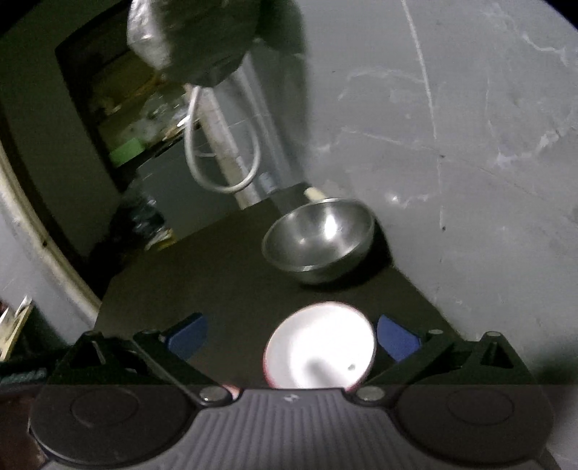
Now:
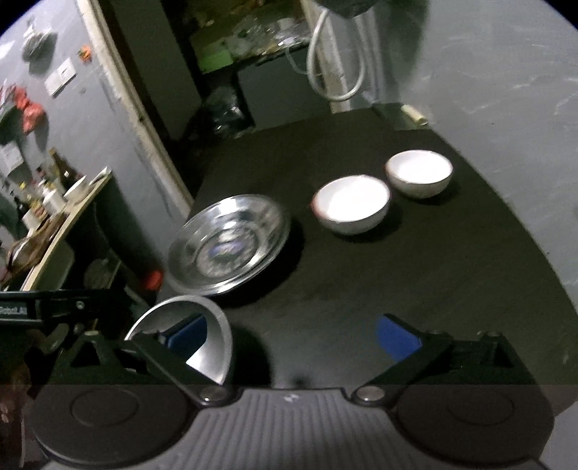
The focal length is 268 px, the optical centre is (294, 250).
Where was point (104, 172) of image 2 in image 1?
[24, 302]
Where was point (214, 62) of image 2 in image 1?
[125, 153]
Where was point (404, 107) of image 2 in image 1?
[308, 191]
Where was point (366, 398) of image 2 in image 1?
on the gripper
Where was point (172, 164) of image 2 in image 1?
[87, 287]
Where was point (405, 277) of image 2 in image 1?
out of view
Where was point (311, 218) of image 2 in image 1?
hidden
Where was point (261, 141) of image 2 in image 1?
[143, 279]
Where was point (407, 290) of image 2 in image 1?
out of view
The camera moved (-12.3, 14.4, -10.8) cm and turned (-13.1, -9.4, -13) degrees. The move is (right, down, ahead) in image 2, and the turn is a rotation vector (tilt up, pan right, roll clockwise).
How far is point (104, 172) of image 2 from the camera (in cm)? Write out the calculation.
Match in image 1: (24, 302)
Lens distortion: too large to triangulate
Depth ≈ 88.3 cm
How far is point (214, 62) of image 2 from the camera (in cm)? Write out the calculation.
Match in image 1: (125, 153)
Lens distortion: too large to triangulate
Depth ≈ 152.1 cm
